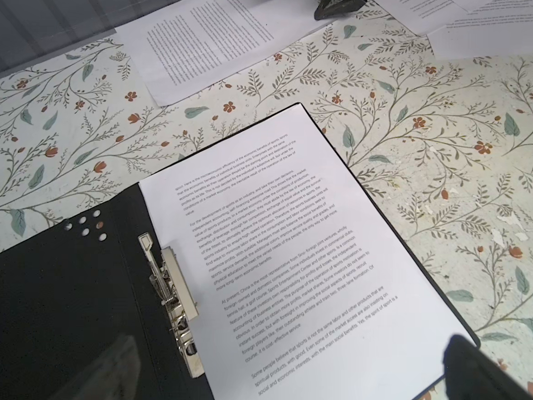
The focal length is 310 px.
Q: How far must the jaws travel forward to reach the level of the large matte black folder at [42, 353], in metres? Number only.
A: 0.124
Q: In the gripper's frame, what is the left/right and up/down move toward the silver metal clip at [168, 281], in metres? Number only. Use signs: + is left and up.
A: +0.115, -0.131
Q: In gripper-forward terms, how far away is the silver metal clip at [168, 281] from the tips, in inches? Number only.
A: 6.6
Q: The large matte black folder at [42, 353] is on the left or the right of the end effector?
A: left
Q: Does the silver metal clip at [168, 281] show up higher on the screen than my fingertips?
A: yes
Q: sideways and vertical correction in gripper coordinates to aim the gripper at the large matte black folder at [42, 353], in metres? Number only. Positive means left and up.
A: +0.221, -0.170
